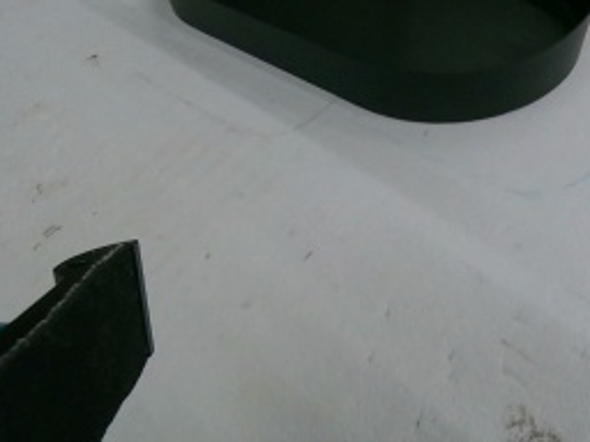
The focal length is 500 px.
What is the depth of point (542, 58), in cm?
22.8
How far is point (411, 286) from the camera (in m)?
0.196
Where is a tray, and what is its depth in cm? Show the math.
Position in the image: (439, 42)
Endpoints: (227, 42), (581, 42)
Apparent size = 581 - 227 = 354 px
True size ≈ 19.9 cm
Depth = focal length · true size / apparent size = 500 · 19.9 / 354 = 28.1 cm
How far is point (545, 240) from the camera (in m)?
0.201
